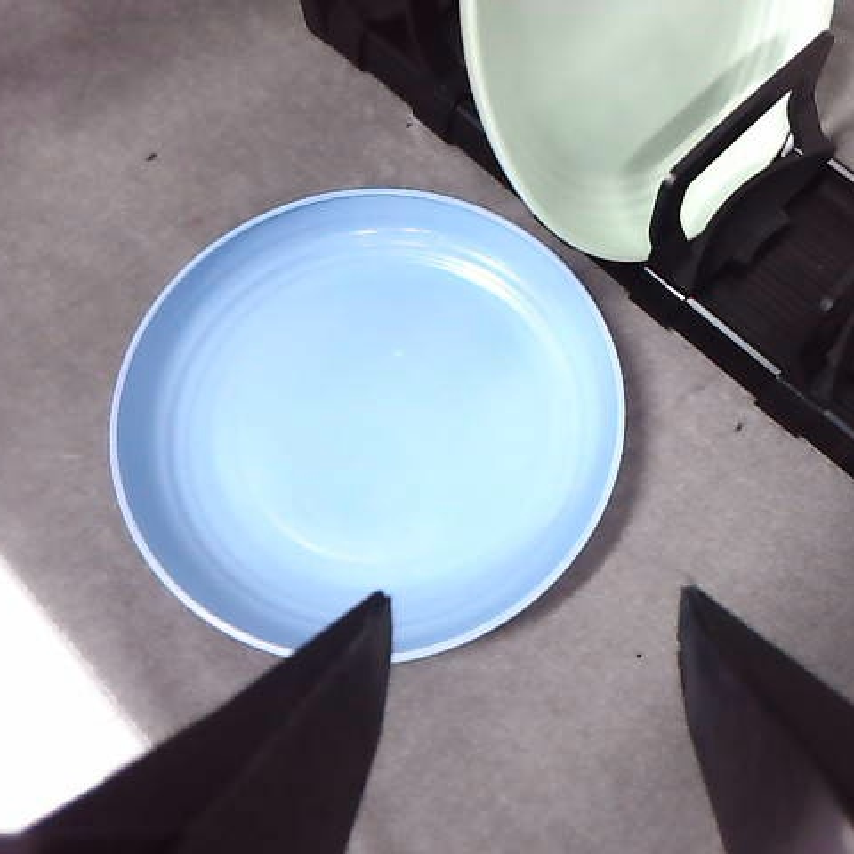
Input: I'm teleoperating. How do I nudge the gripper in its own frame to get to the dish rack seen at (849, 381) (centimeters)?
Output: right by 13.4, then down by 3.5, then forward by 22.2
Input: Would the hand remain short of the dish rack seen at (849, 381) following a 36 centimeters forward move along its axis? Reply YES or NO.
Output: NO.
